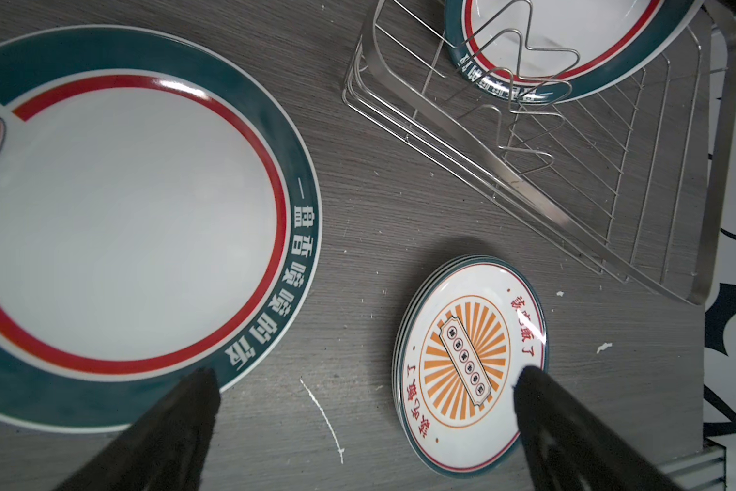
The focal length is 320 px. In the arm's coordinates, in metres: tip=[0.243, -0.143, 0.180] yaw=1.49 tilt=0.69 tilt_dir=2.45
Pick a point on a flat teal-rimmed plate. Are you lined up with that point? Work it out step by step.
Flat teal-rimmed plate: pixel (112, 226)
Going straight down, the gripper lands at: (274, 303)
Error right in the picture ≈ -0.091 m
Error up in the picture ≈ 0.046 m
Picture right, in the arm's axes = (cos(yaw), sin(yaw)) = (cos(1.49), sin(1.49)) = (0.081, 0.997)
Picture up, in the arm's axes = (-sin(yaw), cos(yaw)) = (-0.997, 0.081)
Move = error right × picture right + error up × picture up = -0.091 × (0.081, 0.997) + 0.046 × (-0.997, 0.081) = (-0.053, -0.087) m
Target = tip + move = (0.243, -0.143) + (-0.053, -0.087) = (0.190, -0.230) m
Distance to move = √((-0.053)² + (-0.087)²) = 0.102 m
Lined up (within 0.02 m)? 0.102 ≥ 0.02, so no
